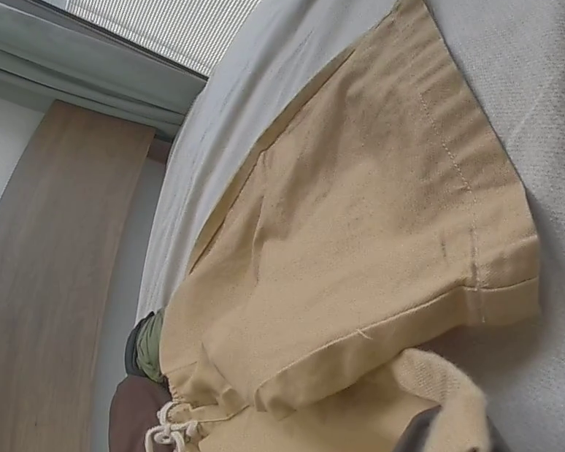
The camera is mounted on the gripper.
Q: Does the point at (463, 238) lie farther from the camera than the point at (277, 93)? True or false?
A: False
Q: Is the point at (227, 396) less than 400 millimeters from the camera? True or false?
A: True
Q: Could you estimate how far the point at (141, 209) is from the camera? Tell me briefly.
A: Estimated at 1286 millimeters.
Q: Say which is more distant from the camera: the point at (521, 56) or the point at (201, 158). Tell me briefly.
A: The point at (201, 158).
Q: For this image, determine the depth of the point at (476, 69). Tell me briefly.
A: Estimated at 147 millimeters.
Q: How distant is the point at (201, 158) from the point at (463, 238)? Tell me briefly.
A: Straight line: 704 millimeters.
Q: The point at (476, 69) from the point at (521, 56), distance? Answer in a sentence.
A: My estimate is 26 millimeters.
